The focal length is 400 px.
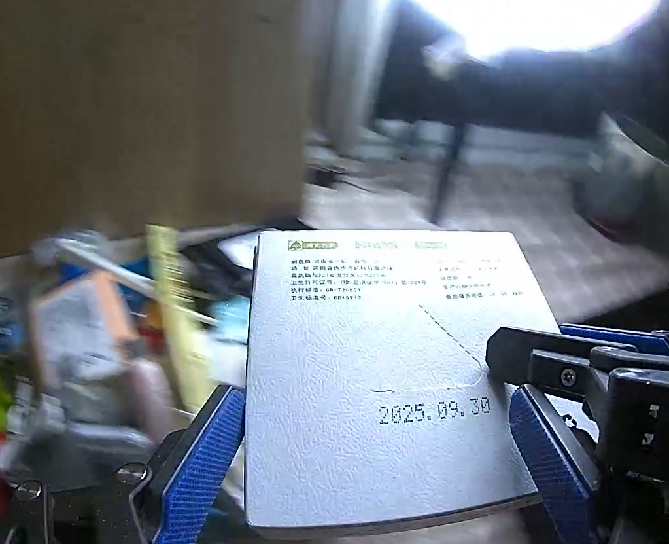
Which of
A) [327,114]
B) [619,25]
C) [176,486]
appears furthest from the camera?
[327,114]

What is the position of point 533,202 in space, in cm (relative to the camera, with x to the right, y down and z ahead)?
(26.9, -9.6, 49.8)

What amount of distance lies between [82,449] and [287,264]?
0.595ft

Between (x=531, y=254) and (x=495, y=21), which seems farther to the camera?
(x=531, y=254)

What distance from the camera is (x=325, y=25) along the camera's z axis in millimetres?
397

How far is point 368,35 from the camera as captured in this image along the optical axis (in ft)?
1.258

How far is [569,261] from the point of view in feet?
1.424

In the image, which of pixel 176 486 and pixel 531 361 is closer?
pixel 176 486

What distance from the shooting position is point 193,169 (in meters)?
0.355

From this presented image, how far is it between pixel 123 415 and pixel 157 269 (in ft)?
0.422

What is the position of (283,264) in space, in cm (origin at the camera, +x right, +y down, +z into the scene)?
(-2.0, -0.3, 16.1)

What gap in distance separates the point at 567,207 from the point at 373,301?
49.0 cm

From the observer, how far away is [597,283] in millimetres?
418

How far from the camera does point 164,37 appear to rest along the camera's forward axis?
0.271m

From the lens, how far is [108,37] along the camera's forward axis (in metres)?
0.254

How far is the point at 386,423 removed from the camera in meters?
0.119

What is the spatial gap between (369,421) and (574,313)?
1.196 ft

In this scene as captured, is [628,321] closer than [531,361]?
No

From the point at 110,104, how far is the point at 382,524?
1.177 feet

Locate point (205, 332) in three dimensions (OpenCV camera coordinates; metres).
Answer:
(-0.090, 0.041, 0.267)

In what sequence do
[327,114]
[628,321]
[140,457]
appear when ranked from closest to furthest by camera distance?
[140,457] < [628,321] < [327,114]

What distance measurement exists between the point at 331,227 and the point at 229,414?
324 mm

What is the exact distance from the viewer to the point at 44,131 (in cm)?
28.4
